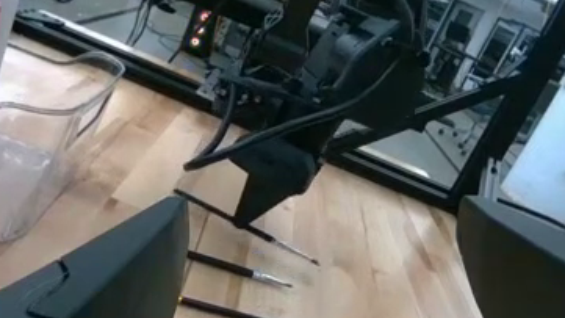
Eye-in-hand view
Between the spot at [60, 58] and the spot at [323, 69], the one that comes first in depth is the spot at [323, 69].
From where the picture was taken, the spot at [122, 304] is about 73 mm away.
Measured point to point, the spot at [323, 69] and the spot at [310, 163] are 79 mm apart.
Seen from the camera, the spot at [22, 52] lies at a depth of 633 mm.
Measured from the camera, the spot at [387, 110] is 356 mm away.
